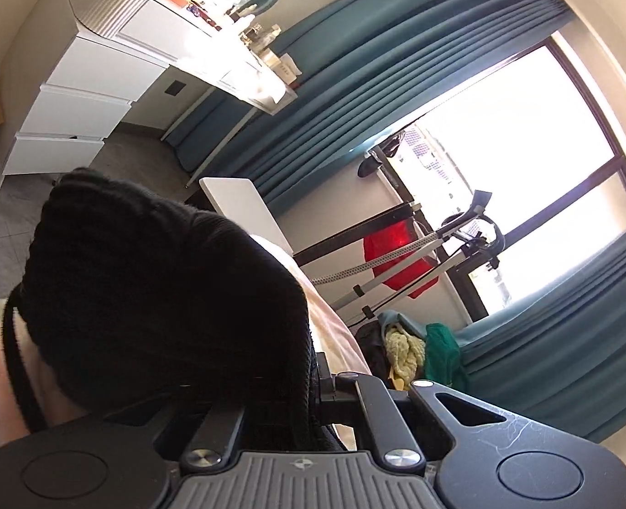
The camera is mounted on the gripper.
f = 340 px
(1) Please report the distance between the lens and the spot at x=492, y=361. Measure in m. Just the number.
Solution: 1.60
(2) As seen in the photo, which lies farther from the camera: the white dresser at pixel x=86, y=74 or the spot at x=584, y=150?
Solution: spot at x=584, y=150
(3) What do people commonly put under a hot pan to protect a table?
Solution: A trivet
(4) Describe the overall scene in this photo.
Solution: A tilted view shows a room with white drawers and a desk, long blue-teal curtains and a bright window. A dark, soft fabric item fills much of the foreground just beyond the gripper. Near the window are a metal-framed piece of equipment, something red and a pile of fabrics in several colours.
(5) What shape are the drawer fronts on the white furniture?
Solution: Rectangular
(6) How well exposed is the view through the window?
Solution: It is overexposed, with most of the outside washed out to white.
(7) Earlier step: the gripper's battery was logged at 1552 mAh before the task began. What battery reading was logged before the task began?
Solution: The battery reading logged was 1552 mAh.
